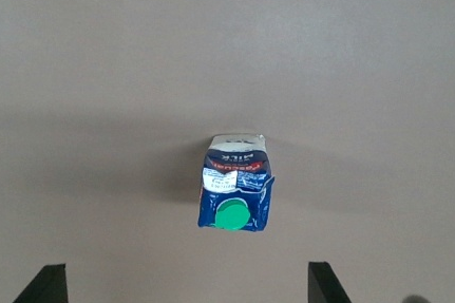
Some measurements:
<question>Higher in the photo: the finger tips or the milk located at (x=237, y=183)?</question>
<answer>the milk located at (x=237, y=183)</answer>
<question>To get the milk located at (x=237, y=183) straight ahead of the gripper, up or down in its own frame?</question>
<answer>down</answer>
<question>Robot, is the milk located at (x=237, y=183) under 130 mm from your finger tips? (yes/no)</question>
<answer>no</answer>
